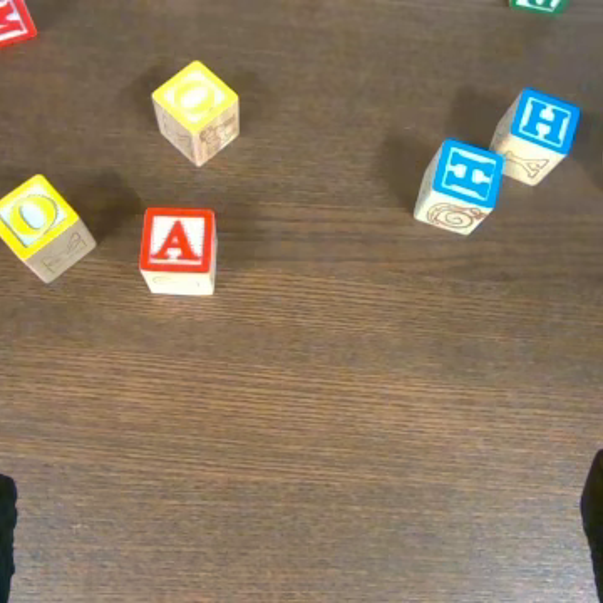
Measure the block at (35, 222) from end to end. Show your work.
True size: about 4.2 cm
Opposite edges: (11, 193), (73, 266)
Size in pixels = sqrt((73 - 11)^2 + (266 - 193)^2) = 96 px
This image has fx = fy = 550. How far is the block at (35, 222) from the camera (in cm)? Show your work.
Depth = focal length * true size / size in pixels = 550 * 4.2 / 96 = 24.1 cm
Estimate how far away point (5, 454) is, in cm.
23.5
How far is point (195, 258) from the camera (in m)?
0.233
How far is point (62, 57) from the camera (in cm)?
29.8
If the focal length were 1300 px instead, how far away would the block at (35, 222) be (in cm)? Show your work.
Depth = focal length * true size / size in pixels = 1300 * 4.2 / 96 = 56.9 cm
